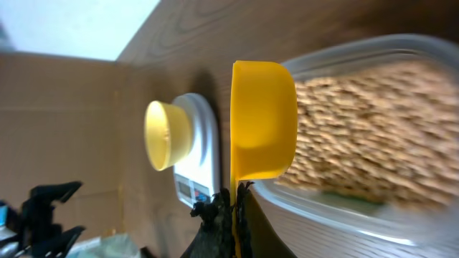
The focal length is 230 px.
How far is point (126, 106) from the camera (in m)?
0.92
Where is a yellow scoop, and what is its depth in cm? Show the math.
Location: (263, 94)
Opposite edges: (263, 61), (263, 178)
Apparent size = 178 - 61 = 117 px
Actual size ~ 5.5 cm
Depth = focal length * actual size / apparent size = 230 * 5.5 / 117 = 10.8 cm
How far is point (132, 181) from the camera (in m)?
0.91
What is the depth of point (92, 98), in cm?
102.8
